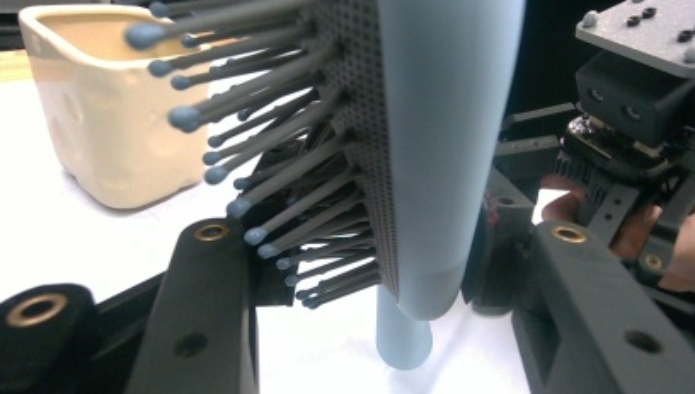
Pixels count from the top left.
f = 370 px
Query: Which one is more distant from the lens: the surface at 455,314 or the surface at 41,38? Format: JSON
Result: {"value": "surface at 455,314"}
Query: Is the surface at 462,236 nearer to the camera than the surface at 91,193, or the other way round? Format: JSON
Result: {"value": "surface at 462,236"}
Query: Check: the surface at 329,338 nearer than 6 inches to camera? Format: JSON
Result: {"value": false}
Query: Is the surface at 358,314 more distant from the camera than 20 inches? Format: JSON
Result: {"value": false}
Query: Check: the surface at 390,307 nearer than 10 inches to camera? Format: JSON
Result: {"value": true}
